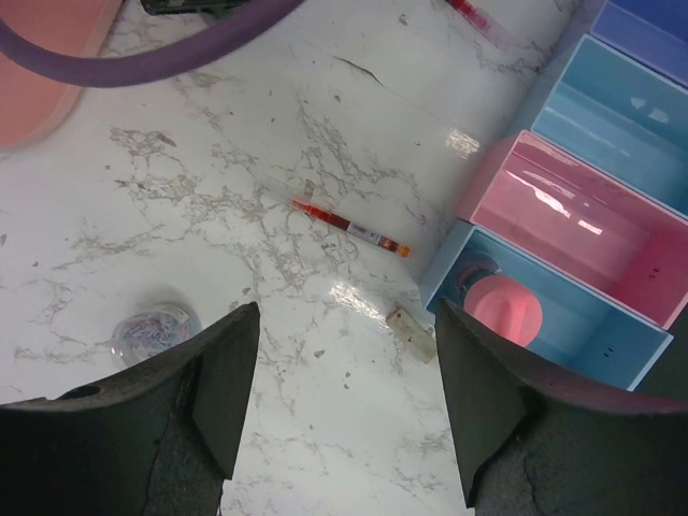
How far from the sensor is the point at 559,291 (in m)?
0.37

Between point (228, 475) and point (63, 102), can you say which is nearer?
point (228, 475)

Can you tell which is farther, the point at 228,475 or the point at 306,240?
the point at 306,240

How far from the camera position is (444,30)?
35.4 cm

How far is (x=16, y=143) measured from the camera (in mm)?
359

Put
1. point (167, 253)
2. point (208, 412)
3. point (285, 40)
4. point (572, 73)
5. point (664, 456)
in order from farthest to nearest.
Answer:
point (167, 253) > point (285, 40) > point (572, 73) > point (208, 412) > point (664, 456)

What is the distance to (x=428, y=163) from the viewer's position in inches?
14.55

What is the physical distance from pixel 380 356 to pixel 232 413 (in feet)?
0.95

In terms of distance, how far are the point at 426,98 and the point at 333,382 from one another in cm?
27.1

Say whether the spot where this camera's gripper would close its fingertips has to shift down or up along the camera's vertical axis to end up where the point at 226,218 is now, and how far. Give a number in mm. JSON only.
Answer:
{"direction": "up", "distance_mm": 56}

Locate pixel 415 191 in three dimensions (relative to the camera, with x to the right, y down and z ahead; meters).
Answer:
(0.058, -0.060, 0.373)

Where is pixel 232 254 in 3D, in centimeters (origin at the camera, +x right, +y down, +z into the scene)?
(-10.8, -0.5, 38.8)

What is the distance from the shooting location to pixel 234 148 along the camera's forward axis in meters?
0.38

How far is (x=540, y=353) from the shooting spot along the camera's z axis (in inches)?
15.13

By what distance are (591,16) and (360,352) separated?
0.32 metres

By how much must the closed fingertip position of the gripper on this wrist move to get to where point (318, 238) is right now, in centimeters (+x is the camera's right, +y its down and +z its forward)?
(-2.7, -3.8, 23.3)

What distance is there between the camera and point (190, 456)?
8.6 cm

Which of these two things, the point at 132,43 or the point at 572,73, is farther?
the point at 132,43

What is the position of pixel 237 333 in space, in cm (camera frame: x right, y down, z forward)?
(-3.2, 2.1, 12.0)

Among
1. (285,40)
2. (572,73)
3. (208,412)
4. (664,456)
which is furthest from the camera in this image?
(285,40)

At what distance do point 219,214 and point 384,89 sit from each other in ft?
0.60

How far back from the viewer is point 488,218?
36.9cm

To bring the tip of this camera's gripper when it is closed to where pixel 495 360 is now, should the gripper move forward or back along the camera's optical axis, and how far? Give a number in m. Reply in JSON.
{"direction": "back", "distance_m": 0.058}

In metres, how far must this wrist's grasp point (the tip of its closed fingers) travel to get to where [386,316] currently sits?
0.24

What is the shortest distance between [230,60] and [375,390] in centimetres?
32.6

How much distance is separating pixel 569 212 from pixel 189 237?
340 millimetres

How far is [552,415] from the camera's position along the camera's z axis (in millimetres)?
64
